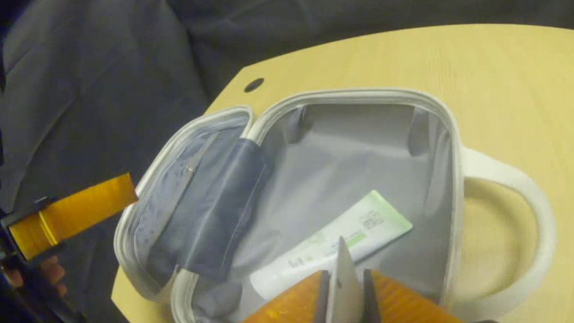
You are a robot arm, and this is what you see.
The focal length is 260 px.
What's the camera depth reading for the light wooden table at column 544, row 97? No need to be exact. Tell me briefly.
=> Depth: 192 mm.
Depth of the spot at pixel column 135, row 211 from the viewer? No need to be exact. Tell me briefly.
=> Depth: 304 mm.
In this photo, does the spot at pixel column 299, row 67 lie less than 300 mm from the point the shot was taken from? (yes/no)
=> No.
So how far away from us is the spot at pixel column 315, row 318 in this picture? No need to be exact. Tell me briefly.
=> Roughly 87 mm from the viewpoint.
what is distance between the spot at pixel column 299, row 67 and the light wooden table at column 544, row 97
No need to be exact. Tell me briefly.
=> That's roughly 484 mm.
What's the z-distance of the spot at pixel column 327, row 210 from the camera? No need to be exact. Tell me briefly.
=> It's 250 mm away.
